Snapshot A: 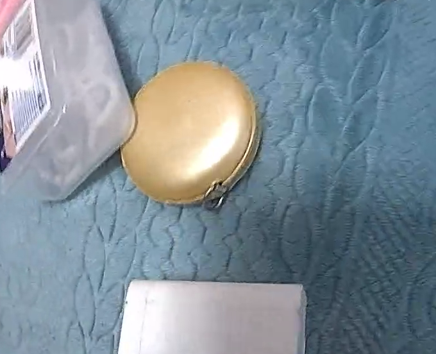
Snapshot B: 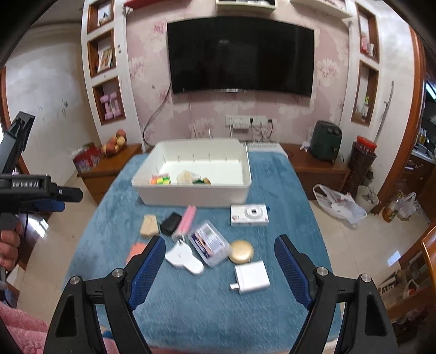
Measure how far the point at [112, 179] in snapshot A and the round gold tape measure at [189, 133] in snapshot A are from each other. Roughly 45 mm.
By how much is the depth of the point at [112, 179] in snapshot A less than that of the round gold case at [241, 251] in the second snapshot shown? 166 mm.
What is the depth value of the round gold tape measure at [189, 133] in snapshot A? Roughly 134 mm.
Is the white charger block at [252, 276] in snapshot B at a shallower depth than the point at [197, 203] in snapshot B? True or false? True.
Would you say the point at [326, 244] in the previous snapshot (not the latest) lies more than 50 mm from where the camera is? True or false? True.
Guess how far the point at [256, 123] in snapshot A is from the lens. Roughly 132 mm.
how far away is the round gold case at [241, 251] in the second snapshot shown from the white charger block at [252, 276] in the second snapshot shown Roughly 64 mm.
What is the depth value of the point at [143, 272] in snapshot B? Roughly 74 mm.
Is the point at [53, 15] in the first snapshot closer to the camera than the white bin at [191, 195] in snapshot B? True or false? True.
